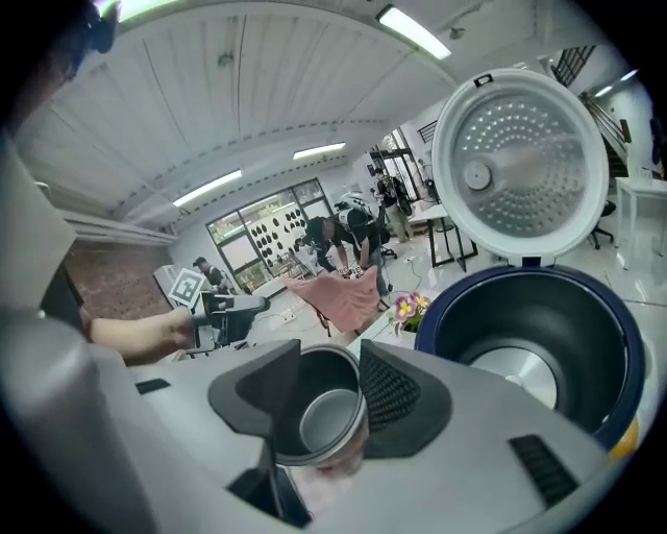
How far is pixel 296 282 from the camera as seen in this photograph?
127.0 cm

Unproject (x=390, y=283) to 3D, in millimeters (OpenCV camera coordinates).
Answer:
(806, 257, 2140)

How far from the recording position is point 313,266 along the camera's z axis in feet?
13.16

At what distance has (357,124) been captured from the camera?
2747 mm

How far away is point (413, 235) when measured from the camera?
324.2 centimetres

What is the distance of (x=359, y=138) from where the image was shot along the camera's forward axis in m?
3.26

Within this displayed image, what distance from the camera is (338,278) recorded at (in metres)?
1.10

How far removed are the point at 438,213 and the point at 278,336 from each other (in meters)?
2.75

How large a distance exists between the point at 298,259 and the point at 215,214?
2537mm

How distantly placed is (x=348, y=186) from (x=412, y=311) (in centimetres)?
510.2

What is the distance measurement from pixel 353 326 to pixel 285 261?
353.4 centimetres

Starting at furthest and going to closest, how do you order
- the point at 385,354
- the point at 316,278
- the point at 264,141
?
the point at 264,141 → the point at 316,278 → the point at 385,354

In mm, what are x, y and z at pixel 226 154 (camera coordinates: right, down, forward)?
(-1678, -1736, 1898)

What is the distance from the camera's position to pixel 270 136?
2.10 m

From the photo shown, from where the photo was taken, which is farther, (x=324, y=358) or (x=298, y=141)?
(x=298, y=141)

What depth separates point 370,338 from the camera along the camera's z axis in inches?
18.34

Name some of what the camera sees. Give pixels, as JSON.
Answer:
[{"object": "pot", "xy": [321, 414]}, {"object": "heating plate", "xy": [510, 374]}]

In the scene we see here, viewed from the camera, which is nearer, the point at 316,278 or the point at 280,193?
the point at 316,278
